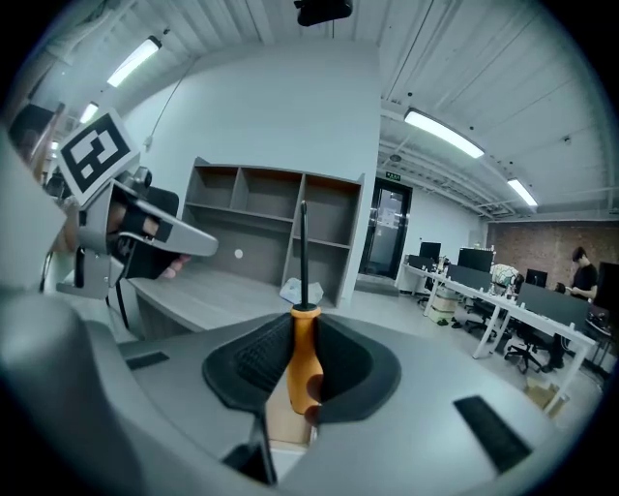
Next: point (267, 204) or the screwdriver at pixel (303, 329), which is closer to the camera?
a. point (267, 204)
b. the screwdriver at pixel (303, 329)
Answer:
b
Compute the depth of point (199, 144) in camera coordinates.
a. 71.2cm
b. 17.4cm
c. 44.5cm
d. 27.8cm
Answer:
a
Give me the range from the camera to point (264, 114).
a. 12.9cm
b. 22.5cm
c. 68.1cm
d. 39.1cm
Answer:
c
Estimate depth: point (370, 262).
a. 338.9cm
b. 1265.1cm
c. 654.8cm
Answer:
a
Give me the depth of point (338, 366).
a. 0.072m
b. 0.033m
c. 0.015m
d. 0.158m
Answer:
a
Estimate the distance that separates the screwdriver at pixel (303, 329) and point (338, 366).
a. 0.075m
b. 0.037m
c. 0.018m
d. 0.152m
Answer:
b
